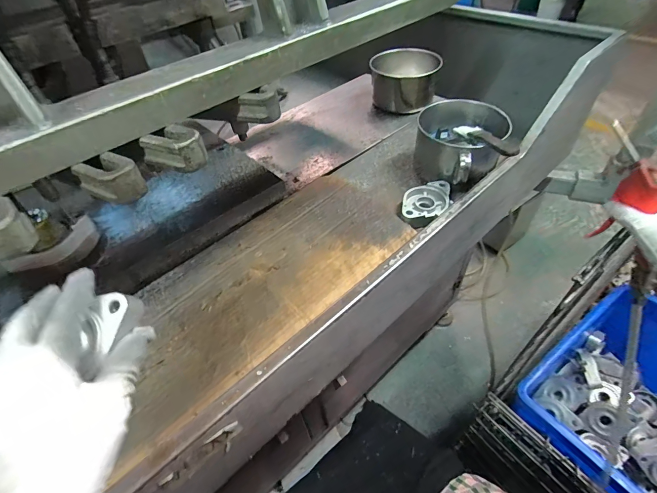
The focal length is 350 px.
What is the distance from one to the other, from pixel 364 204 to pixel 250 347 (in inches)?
10.15

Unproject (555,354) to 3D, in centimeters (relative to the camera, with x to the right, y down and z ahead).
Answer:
(50.7, 24.2, 77.9)

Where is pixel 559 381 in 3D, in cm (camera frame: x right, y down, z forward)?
(49.4, 29.0, 74.7)

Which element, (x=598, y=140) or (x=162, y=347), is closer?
(x=162, y=347)

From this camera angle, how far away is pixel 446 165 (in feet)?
1.757

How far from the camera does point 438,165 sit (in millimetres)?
547

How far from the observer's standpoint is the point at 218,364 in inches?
14.64

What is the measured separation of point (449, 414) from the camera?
115.1 cm

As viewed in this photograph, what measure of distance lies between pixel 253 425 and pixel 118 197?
0.903ft

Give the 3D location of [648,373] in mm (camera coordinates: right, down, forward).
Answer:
(758, 302, 826)

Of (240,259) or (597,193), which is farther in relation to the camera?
(597,193)

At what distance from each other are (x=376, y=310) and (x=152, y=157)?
0.998 ft

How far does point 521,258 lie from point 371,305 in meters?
1.253

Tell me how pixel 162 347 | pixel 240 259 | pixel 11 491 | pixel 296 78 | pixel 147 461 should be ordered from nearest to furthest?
pixel 11 491 → pixel 147 461 → pixel 162 347 → pixel 240 259 → pixel 296 78

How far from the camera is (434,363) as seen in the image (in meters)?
1.248

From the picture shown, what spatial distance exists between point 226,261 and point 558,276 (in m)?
1.501

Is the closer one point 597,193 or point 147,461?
point 147,461

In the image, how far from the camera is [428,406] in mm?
1175

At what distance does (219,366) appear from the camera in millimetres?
370

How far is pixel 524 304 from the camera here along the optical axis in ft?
4.714

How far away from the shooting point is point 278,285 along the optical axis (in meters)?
0.431

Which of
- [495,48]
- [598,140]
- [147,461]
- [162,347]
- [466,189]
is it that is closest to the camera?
[147,461]

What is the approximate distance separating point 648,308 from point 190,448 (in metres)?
0.886
